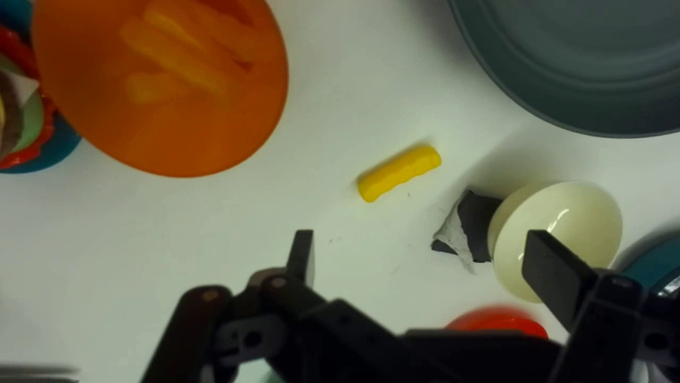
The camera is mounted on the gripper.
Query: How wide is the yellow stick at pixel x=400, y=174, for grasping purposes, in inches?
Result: Looks like 0.6 in.
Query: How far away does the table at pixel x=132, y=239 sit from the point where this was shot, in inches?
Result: Maybe 9.7 in.
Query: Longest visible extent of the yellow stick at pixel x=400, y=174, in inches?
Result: That's around 2.1 in.
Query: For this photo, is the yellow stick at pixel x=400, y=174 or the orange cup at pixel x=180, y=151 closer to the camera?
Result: It looks like the orange cup is nearer.
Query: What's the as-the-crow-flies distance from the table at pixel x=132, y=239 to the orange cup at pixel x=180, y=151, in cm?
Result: It comes to 12.6 cm.
